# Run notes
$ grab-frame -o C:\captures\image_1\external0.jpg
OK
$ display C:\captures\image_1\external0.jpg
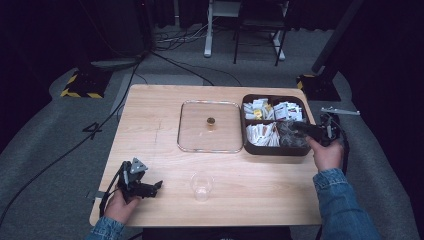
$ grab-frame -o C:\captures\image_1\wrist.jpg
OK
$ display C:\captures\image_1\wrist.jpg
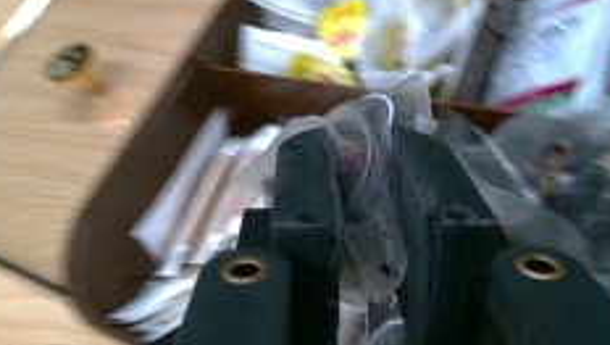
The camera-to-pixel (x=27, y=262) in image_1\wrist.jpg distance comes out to 0.318 meters.
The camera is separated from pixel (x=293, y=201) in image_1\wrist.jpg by 0.082 meters.
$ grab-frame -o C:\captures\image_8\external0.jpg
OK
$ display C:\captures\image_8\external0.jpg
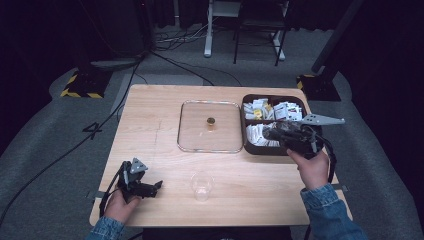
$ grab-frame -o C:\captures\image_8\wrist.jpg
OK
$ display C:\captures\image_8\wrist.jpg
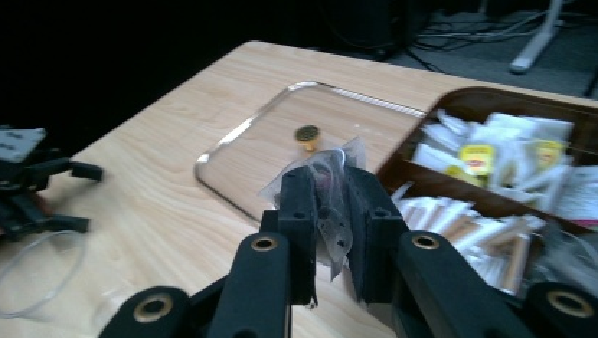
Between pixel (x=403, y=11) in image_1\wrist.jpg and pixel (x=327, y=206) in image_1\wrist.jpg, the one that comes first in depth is pixel (x=327, y=206) in image_1\wrist.jpg.
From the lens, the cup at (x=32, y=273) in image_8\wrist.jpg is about 0.364 meters away.
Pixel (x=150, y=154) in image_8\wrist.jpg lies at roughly 0.481 meters from the camera.
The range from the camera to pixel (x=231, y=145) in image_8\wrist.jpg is 0.452 meters.
